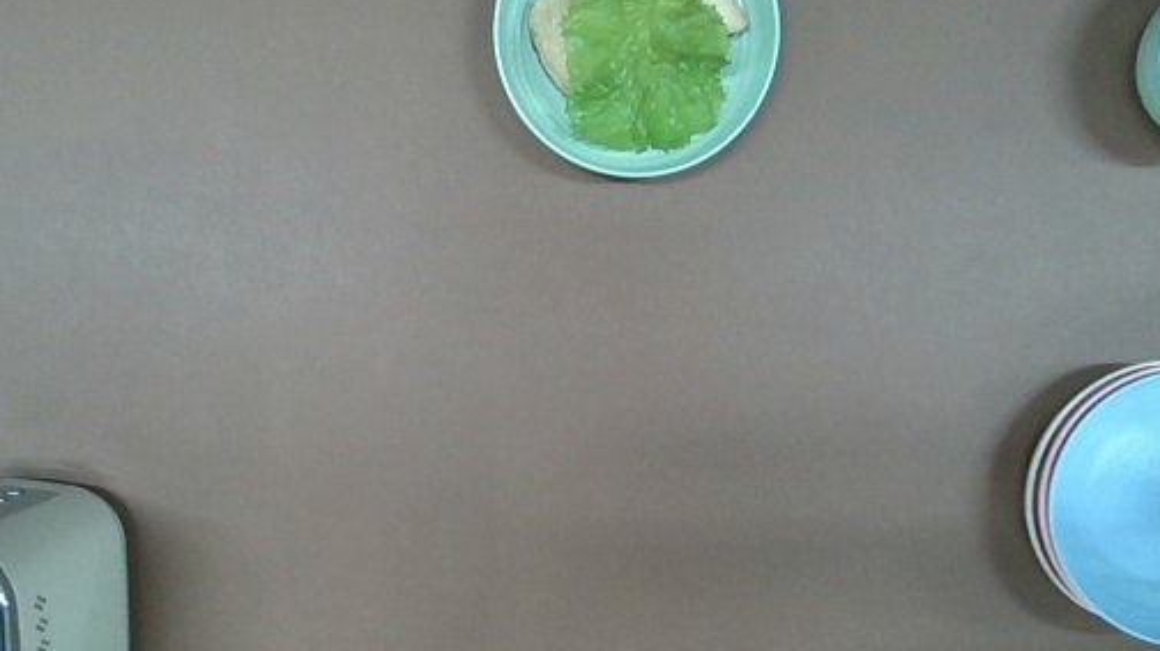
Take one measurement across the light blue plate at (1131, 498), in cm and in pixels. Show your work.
Actual span ≈ 17.9 cm
Edge pixels: (1131, 385), (1131, 633)
Span in the image = 633 - 385 = 248 px
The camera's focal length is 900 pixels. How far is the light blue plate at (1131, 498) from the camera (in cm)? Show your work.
Distance = focal length · actual span / span in the image = 900 · 17.9 / 248 = 65.0 cm
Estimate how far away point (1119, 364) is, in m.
0.658
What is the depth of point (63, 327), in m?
0.645
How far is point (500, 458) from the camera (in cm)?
65.9
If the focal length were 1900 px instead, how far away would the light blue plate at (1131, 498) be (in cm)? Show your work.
Distance = focal length · actual span / span in the image = 1900 · 17.9 / 248 = 137.1 cm
